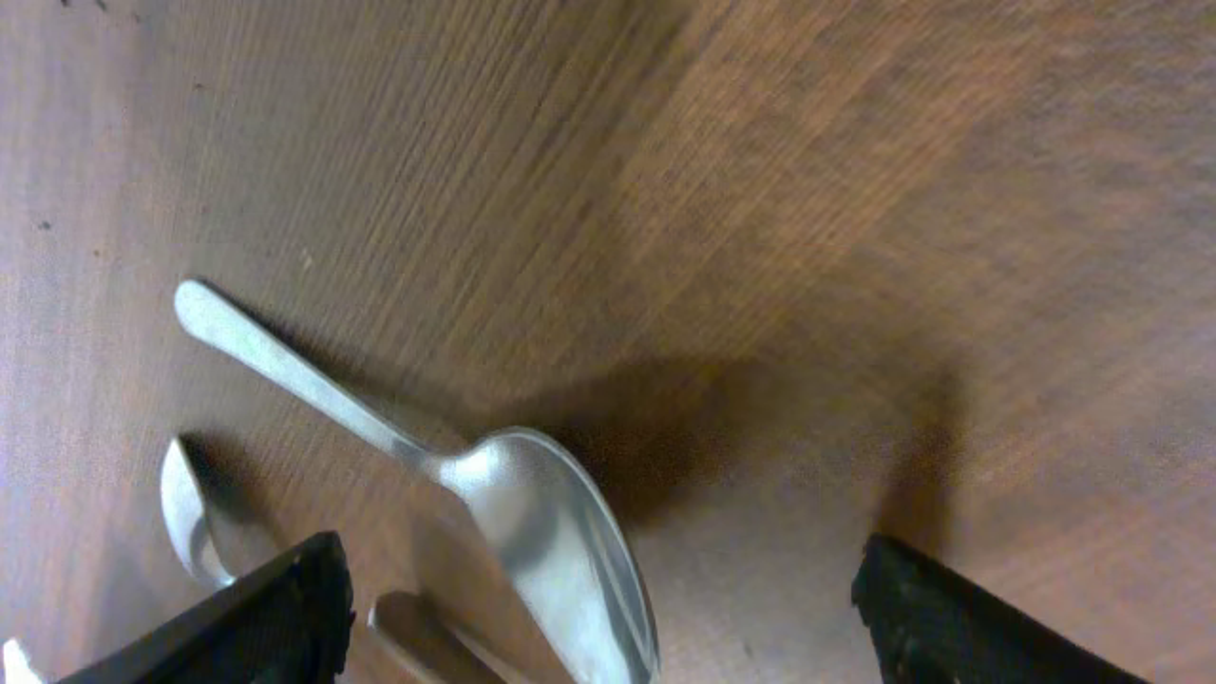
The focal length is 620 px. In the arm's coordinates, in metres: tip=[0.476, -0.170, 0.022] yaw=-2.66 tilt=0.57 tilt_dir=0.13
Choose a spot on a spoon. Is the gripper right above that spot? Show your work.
Spoon: pixel (517, 477)
Going straight down, the gripper lands at: (677, 493)
Gap right in the image ≈ -0.035 m
Gap up in the image ≈ -0.003 m
Image right, in the arm's axes = (cos(yaw), sin(yaw)) = (cos(-2.66), sin(-2.66)) = (-0.886, -0.463)
Image up, in the arm's axes = (-sin(yaw), cos(yaw)) = (0.463, -0.886)
Move = gap right · image right + gap up · image up = -0.035 · (-0.886, -0.463) + (-0.003) · (0.463, -0.886) = (0.030, 0.019) m
Goal = tip + move = (0.476, -0.170) + (0.030, 0.019) = (0.506, -0.151) m
Length of the move = √(0.030² + 0.019²) = 0.036 m
Lined up (within 0.02 m)? 0.036 ≥ 0.02, so no
